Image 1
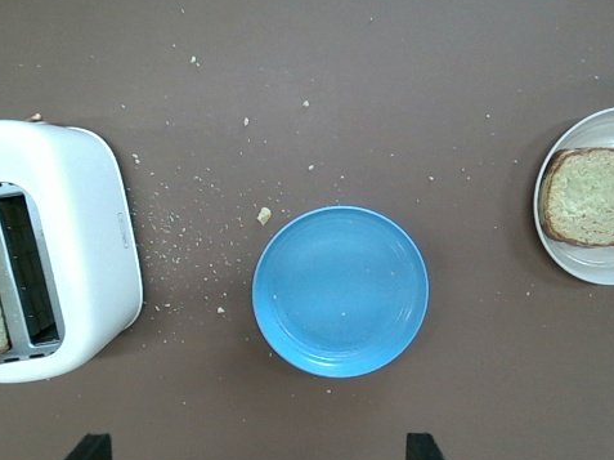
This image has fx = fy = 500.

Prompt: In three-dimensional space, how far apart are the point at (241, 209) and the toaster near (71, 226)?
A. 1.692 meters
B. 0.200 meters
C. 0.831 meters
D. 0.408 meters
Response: B. 0.200 meters

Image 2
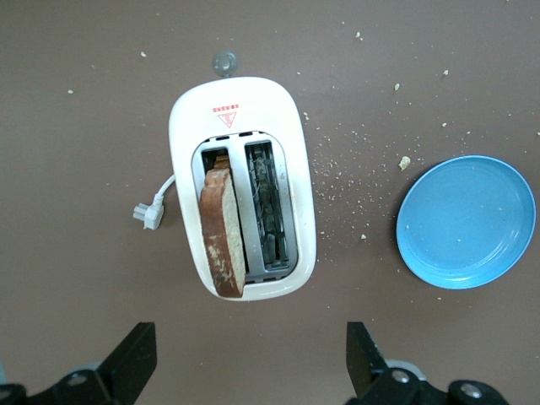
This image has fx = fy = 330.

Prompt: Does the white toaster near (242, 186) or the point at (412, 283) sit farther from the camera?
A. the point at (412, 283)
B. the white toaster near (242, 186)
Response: A. the point at (412, 283)

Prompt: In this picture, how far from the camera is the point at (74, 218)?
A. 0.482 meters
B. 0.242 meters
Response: A. 0.482 meters

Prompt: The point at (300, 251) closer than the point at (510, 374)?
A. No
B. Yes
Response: B. Yes

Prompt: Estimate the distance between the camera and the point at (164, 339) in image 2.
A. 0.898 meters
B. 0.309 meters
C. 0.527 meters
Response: C. 0.527 meters

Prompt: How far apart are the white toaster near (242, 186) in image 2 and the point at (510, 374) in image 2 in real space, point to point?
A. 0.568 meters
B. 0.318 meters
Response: A. 0.568 meters

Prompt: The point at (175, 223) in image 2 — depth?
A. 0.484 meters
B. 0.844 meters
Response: A. 0.484 meters

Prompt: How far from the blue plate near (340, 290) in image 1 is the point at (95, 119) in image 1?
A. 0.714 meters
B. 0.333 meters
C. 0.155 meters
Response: B. 0.333 meters

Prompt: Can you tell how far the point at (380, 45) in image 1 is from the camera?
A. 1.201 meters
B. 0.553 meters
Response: B. 0.553 meters

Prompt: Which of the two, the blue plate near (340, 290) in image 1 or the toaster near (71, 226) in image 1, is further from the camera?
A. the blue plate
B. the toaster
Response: A. the blue plate

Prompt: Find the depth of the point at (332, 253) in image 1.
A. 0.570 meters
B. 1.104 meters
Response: A. 0.570 meters

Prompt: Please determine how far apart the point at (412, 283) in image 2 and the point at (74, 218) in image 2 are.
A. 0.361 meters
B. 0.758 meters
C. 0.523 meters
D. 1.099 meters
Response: C. 0.523 meters

